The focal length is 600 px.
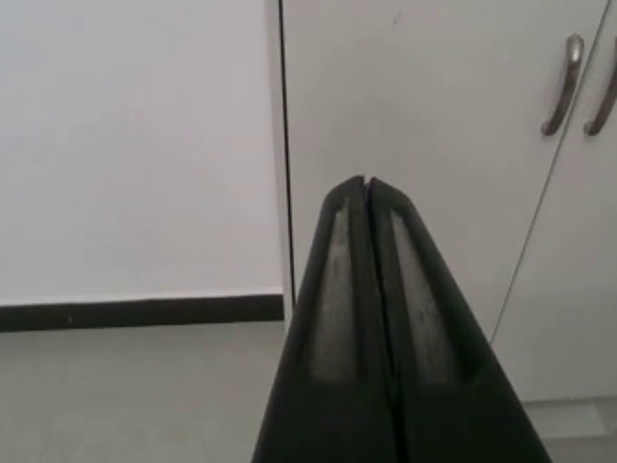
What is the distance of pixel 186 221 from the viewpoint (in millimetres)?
1001

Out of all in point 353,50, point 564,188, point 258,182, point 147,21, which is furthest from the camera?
point 258,182

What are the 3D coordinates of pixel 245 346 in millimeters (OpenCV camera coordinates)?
(-121, 218, 1150)

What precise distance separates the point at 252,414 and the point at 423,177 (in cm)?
65.5

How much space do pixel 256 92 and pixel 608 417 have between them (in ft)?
2.584

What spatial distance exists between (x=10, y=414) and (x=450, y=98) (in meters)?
0.955

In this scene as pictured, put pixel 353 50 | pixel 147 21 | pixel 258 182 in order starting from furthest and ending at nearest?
pixel 258 182 > pixel 147 21 > pixel 353 50

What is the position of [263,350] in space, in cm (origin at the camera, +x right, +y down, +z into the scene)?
(-8.6, 22.5, 114.9)

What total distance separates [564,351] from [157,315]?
72.3 cm

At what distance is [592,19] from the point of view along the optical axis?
46.9 cm

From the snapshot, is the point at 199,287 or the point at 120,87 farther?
the point at 199,287

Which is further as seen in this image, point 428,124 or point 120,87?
point 120,87

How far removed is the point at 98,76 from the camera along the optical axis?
0.805m

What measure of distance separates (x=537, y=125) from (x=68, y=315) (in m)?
0.923

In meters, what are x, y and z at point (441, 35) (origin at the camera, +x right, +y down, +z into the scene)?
(0.104, -0.153, 0.465)

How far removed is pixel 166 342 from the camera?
3.786 ft

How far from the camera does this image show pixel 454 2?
0.447 meters

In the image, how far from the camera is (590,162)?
579 mm

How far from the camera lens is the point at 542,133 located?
0.543 metres

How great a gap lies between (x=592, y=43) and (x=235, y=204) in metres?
0.617

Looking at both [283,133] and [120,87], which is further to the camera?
[120,87]

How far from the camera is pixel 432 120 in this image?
52.2 cm

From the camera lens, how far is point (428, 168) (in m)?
0.562
